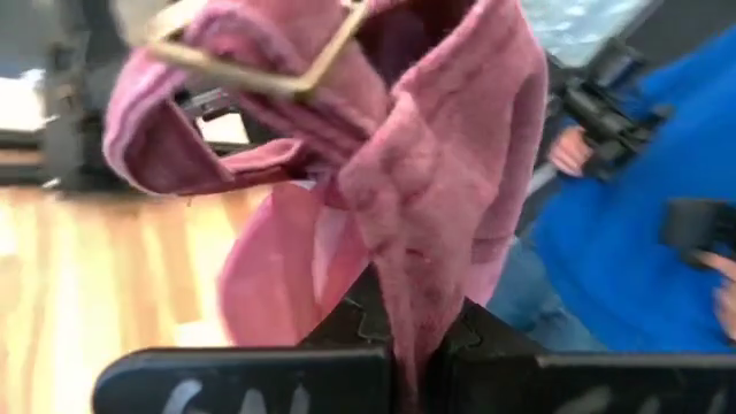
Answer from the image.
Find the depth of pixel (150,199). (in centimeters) It's 49.0 centimeters away.
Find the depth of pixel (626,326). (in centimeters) It's 69.6 centimeters away.
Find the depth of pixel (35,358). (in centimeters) It's 33.6 centimeters away.
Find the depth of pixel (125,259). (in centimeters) It's 42.7 centimeters away.
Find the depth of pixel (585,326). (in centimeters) It's 75.7 centimeters away.
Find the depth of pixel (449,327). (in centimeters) It's 6.7 centimeters away.
